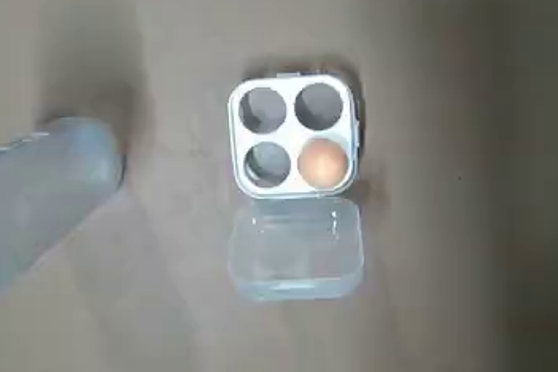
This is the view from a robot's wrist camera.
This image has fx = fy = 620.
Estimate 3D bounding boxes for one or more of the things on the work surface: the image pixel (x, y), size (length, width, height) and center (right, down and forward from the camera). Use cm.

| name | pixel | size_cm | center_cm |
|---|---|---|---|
| white egg container | [271, 120] | [10.7, 10.2, 3.3] | [1.3, -4.4, 53.3] |

